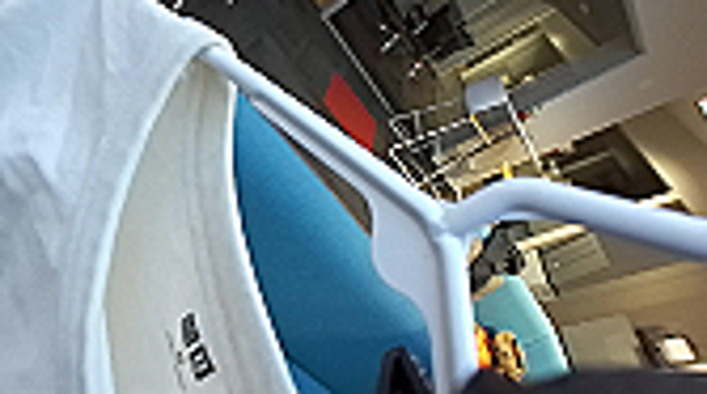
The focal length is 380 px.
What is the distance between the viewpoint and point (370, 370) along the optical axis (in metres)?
0.865

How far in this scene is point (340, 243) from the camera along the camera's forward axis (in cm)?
72.2

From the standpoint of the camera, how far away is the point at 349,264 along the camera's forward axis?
736 millimetres

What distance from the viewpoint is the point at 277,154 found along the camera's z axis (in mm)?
651

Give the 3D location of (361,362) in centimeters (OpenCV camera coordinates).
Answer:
(2.0, 37.6, 85.3)

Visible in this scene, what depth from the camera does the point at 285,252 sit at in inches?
27.91

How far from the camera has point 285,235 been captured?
0.689m

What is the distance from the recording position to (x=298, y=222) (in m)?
0.682

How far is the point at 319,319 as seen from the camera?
0.793 m

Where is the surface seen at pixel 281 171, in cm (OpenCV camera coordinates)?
(-12.3, -4.4, 65.3)

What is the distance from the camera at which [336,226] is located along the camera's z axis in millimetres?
718
